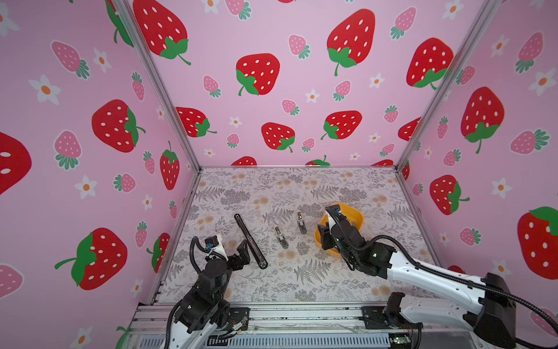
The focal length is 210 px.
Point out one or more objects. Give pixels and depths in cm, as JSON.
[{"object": "beige mini stapler", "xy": [300, 222], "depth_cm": 98.7}]
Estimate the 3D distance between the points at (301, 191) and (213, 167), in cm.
54.4
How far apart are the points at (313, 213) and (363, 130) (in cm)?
49.7
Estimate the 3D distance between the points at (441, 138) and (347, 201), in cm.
49.5
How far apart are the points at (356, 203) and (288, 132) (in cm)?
50.3
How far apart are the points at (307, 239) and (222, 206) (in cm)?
45.4
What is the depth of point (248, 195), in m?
1.114
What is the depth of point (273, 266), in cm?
87.9
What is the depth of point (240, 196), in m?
1.110
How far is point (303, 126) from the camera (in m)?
1.078
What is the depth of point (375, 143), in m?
1.158
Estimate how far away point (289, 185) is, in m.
1.156
